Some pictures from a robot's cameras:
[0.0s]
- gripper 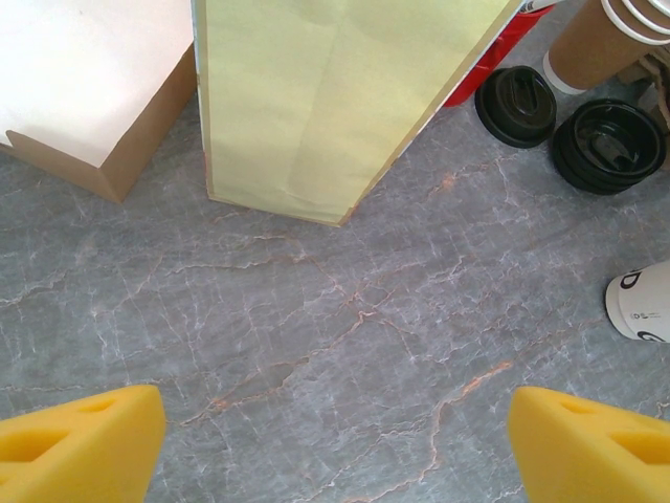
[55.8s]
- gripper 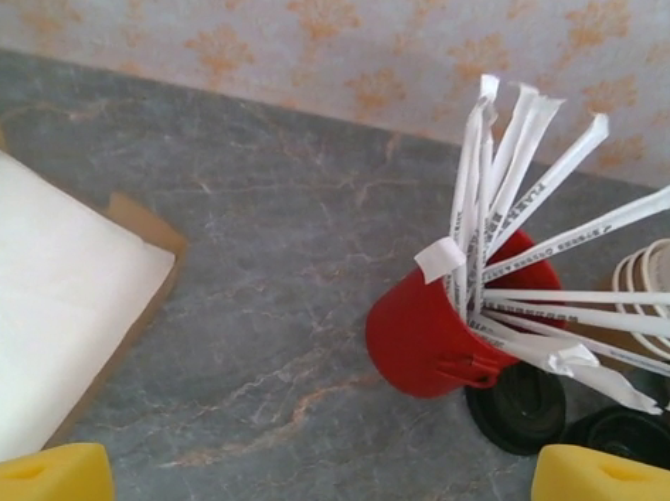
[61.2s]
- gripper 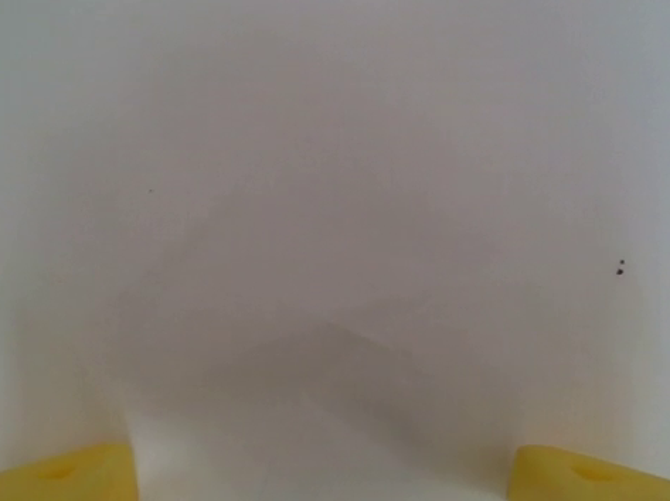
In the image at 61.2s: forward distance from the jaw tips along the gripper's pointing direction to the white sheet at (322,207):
11 mm
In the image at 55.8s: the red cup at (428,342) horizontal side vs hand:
right
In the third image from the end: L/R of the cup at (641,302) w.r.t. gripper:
right
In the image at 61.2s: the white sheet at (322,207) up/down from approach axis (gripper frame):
43 mm up
